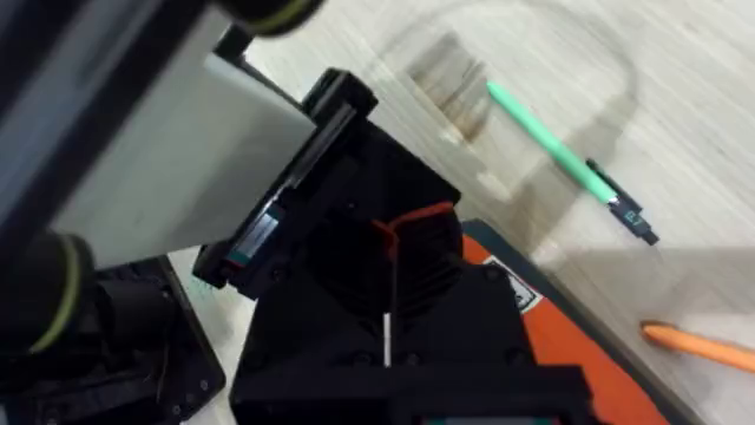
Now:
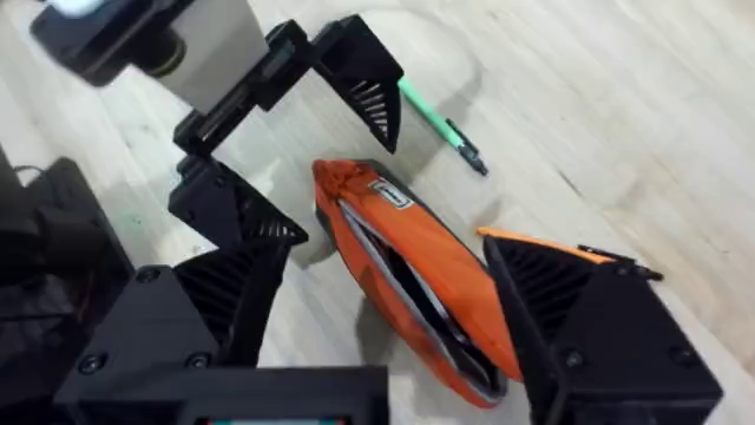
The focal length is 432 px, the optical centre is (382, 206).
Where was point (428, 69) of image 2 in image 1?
[550, 79]
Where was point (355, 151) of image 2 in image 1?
hidden
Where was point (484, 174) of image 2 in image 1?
[652, 242]
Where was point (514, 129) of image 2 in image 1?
[700, 169]
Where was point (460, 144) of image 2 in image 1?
[612, 199]
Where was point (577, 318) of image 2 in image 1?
on the gripper
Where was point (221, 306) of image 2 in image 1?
on the gripper
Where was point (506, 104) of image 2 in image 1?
[684, 130]
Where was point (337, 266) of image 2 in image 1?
hidden
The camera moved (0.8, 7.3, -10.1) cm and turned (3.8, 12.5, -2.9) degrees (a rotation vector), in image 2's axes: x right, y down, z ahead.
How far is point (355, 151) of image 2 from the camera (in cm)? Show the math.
In image 1: hidden, so can't triangulate
Depth by eye ≈ 41.4 cm
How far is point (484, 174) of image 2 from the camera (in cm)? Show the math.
In image 1: (652, 242)
Lens distortion: small
With the camera's turn undone = (652, 242) rotated by (-3.8, -12.5, 2.9) degrees = (534, 276)
Parallax in y = 276 - 174 = 102 px
Pixels from centre = 276 - 206 = 70 px
Depth = (focal length * move down - pixels from centre * move ahead) / parallax = (432 * 7.3 - 70 * (-10.1)) / 102 = (3153.6 - (-707)) / 102 = 3860.6 / 102 = 37.8 cm
